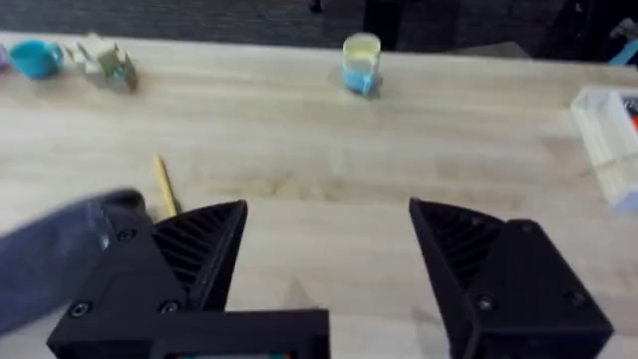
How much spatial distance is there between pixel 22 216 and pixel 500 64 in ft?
2.45

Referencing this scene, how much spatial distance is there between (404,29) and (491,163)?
185.2 cm

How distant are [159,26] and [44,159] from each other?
6.681ft

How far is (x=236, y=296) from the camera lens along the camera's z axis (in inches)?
15.72

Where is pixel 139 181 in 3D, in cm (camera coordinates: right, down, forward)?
(-24.4, 1.0, 48.3)

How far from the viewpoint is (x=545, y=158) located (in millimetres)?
513

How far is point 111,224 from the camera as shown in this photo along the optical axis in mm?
369

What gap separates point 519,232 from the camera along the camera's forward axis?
0.14 meters

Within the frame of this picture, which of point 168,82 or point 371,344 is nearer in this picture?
point 371,344

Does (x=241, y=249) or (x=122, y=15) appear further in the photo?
(x=122, y=15)

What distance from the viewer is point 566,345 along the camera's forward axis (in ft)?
0.33

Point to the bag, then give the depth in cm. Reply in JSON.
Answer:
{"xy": [55, 254], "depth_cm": 34.9}

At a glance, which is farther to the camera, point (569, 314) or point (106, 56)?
point (106, 56)

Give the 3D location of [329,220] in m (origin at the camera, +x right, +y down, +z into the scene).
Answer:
(0.007, 0.058, 0.453)

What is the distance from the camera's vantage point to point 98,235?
36.5 centimetres

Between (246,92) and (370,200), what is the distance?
0.896ft

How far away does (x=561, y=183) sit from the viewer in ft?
1.60

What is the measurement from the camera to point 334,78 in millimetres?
607
